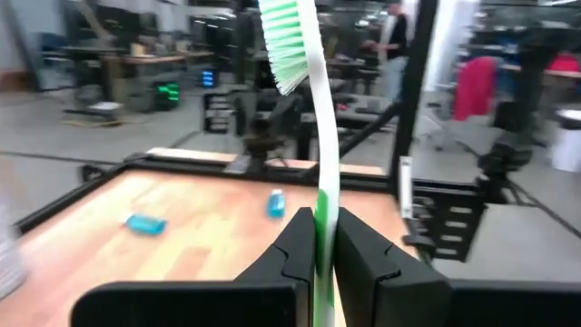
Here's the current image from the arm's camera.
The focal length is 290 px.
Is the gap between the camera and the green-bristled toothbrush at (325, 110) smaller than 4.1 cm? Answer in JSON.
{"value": false}
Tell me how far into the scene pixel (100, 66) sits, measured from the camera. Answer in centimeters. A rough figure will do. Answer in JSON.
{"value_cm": 430}
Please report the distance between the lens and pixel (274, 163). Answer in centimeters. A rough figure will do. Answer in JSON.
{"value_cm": 84}
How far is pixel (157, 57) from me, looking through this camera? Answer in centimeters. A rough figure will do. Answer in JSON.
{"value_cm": 484}
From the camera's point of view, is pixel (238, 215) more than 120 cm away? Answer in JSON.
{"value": false}
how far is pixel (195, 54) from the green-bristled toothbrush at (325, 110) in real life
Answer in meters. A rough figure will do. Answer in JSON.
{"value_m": 5.97}
